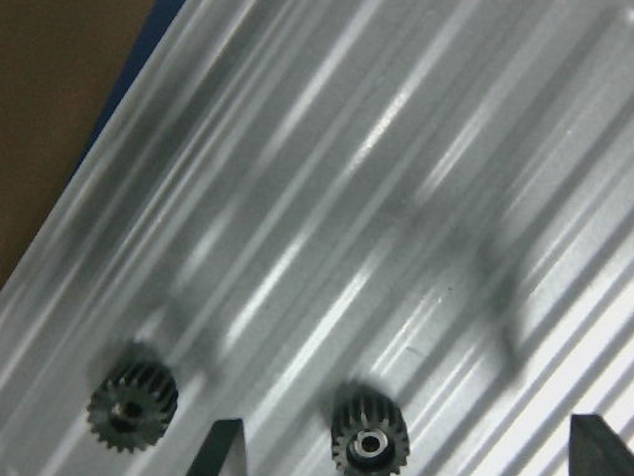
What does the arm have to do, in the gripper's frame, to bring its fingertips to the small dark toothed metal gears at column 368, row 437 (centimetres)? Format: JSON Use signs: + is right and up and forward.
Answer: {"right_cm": -1.0, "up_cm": -0.2, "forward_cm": 0.2}
